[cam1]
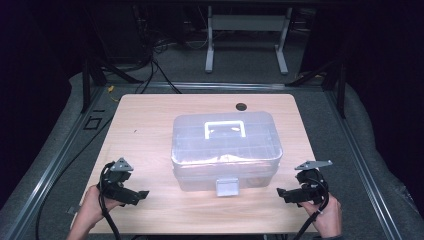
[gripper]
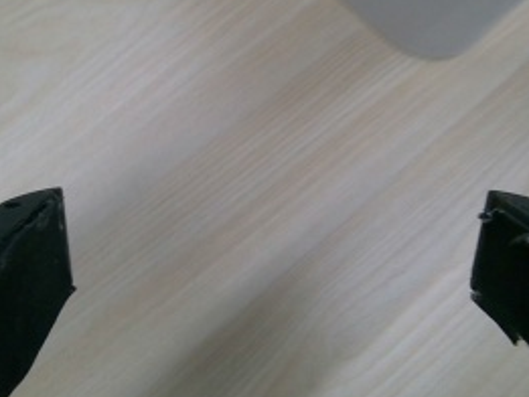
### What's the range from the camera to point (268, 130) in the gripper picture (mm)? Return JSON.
{"answer_mm": 181}

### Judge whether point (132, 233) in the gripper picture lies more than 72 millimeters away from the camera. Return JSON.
{"answer": true}

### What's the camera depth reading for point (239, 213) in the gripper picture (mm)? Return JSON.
{"answer_mm": 171}

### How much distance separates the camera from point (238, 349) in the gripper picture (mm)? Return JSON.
{"answer_mm": 159}

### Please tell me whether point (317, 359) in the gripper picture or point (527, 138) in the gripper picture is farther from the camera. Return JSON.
{"answer": "point (527, 138) in the gripper picture"}

